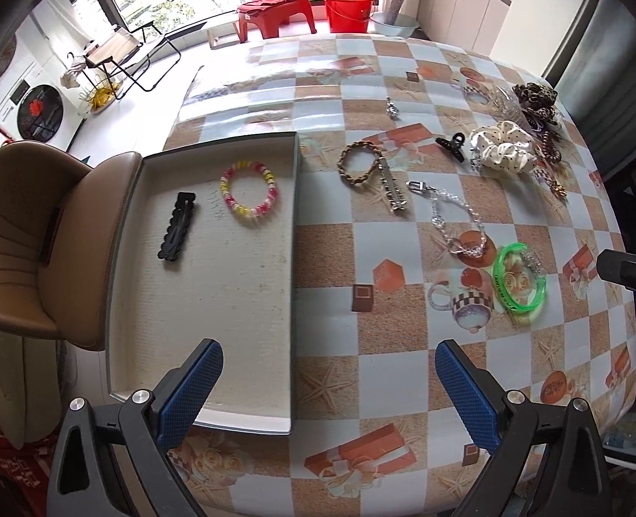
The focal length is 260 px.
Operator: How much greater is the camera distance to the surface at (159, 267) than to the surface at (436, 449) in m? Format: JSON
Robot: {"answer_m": 0.071}
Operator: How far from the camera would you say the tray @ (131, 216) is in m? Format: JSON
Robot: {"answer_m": 0.259}
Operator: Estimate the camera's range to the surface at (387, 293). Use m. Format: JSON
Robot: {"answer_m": 0.238}
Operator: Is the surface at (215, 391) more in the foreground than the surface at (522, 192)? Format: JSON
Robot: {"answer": true}
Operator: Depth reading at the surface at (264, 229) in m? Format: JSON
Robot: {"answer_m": 0.261}
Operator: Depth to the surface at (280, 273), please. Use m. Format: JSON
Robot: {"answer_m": 0.247}
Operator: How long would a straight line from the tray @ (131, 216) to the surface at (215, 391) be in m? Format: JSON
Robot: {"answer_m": 0.225}
